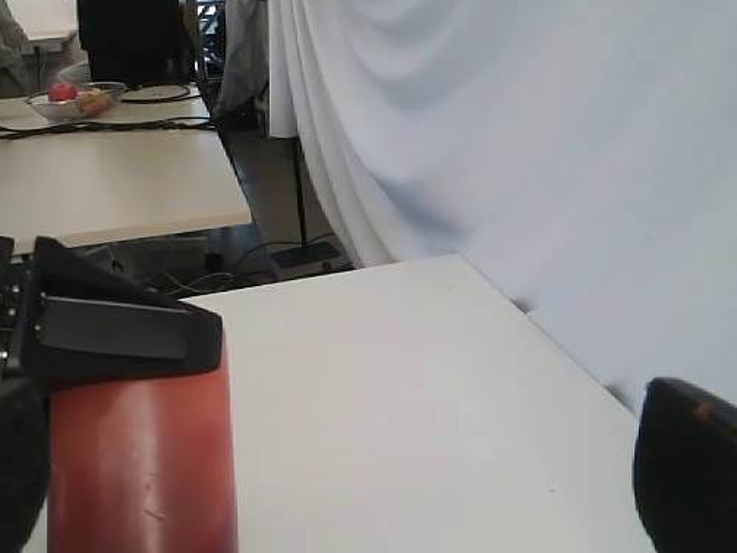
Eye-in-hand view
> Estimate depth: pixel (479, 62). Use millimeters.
844 mm
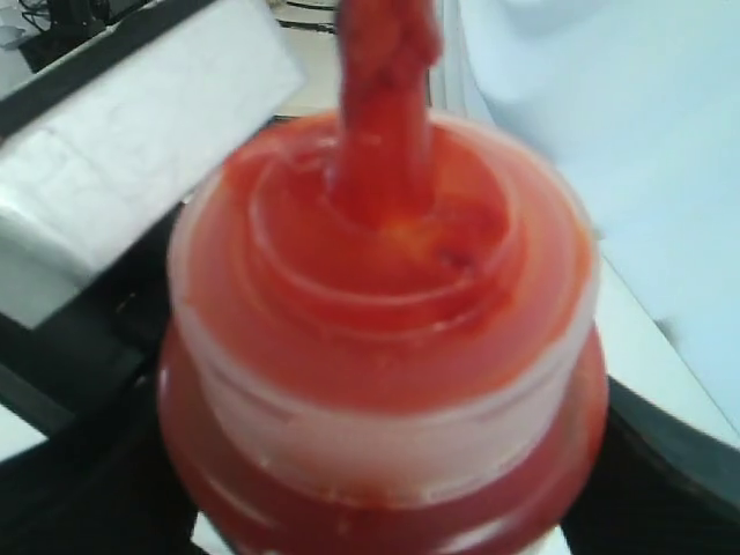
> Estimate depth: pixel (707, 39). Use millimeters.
523 mm
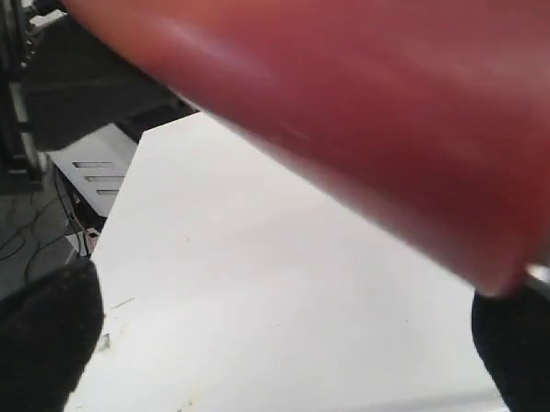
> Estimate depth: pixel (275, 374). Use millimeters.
325 mm
